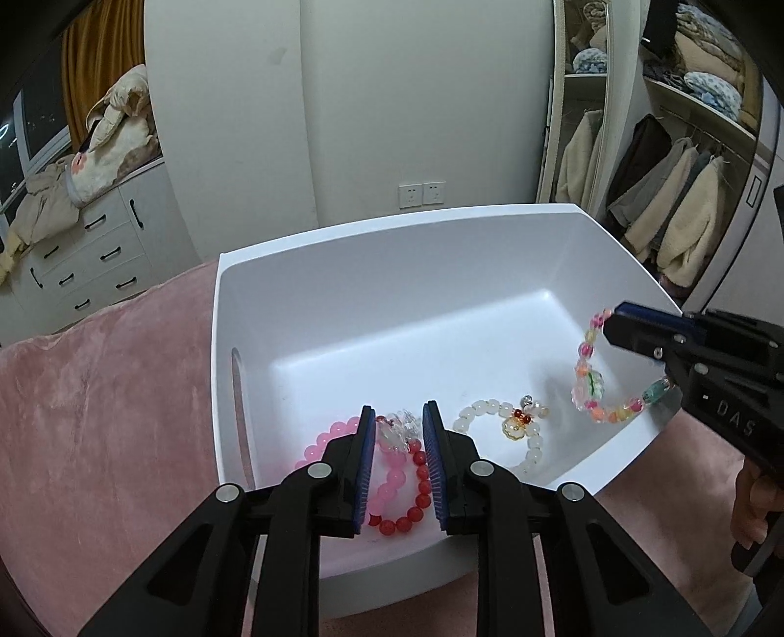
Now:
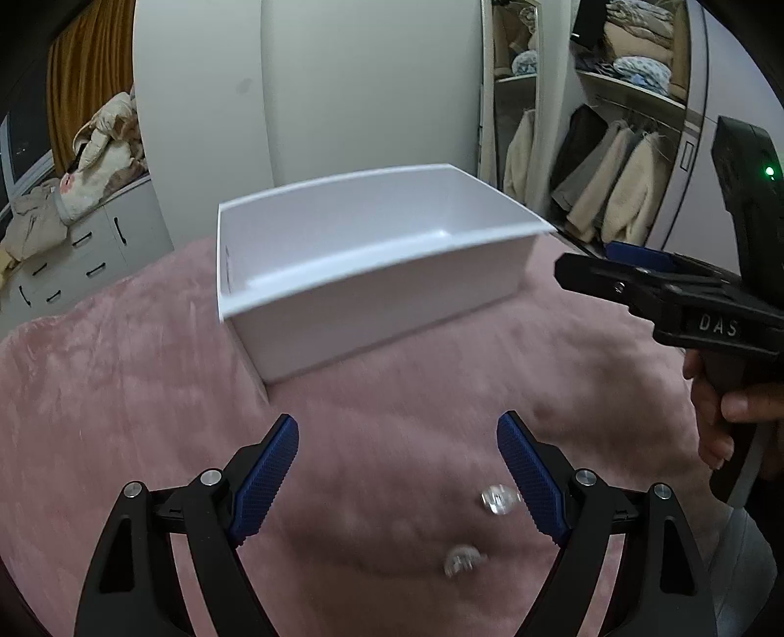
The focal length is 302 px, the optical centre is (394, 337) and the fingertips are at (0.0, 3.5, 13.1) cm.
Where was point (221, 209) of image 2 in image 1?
[222, 269]
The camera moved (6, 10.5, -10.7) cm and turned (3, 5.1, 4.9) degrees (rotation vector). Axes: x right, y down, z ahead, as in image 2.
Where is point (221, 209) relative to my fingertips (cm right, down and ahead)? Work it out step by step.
Match in image 1: (222, 269)
Lens distortion: too large to triangulate
Depth: about 24.6 cm
Right of the camera: about -17.2 cm
Down from the camera: about -12.8 cm
Offset = (right, down, depth) - fingertips = (-17.2, -12.8, 24.6) - (0.0, 3.5, 13.1) = (-17.2, -16.3, 11.5) cm
Between the fingers? no
